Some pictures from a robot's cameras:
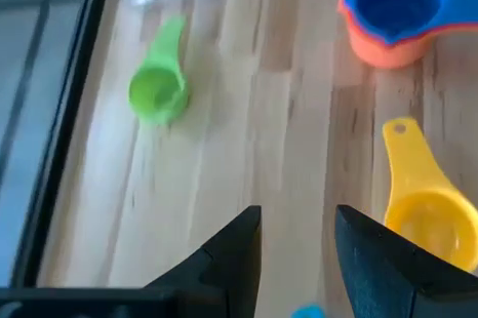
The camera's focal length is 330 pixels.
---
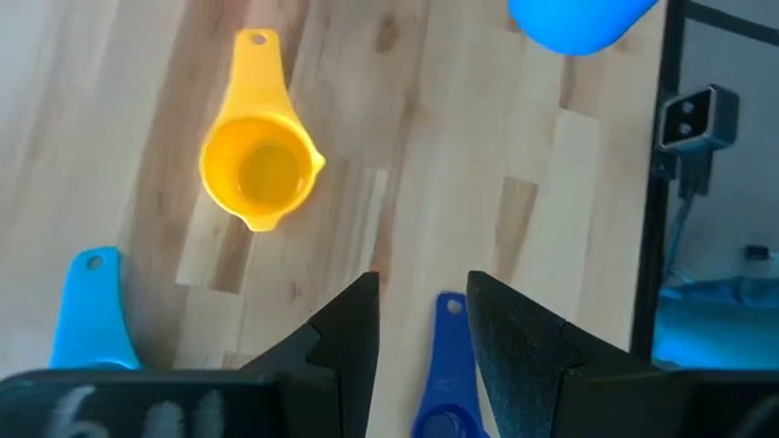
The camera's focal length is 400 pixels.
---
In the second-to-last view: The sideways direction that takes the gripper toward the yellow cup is right.
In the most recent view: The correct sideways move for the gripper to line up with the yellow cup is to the left.
